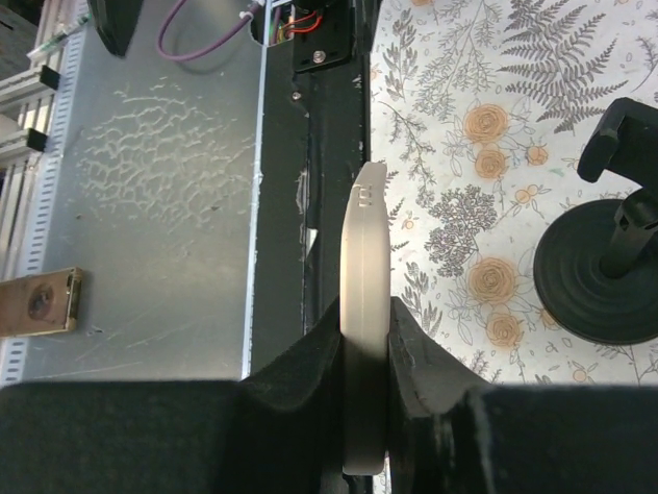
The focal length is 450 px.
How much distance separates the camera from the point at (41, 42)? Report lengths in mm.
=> about 784 mm
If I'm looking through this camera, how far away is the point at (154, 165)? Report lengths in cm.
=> about 58.6 cm
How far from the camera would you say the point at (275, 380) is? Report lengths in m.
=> about 0.081 m
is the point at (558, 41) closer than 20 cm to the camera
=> nope
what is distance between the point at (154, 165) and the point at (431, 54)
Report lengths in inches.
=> about 14.2 in
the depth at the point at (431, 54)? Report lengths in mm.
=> about 450 mm
